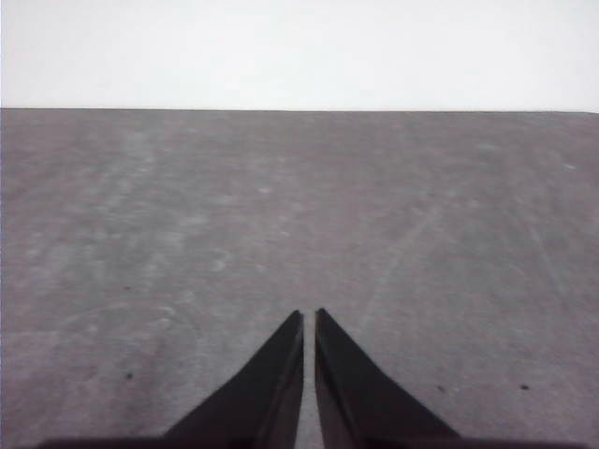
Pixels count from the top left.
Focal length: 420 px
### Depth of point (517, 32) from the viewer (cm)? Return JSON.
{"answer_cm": 65.6}

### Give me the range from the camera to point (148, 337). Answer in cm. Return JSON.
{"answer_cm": 29.9}

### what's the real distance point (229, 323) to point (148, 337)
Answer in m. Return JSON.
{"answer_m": 0.057}

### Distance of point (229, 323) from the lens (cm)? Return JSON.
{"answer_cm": 31.2}

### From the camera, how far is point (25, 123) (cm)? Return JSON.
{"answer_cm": 65.7}

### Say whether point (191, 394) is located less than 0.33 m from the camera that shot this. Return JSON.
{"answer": true}

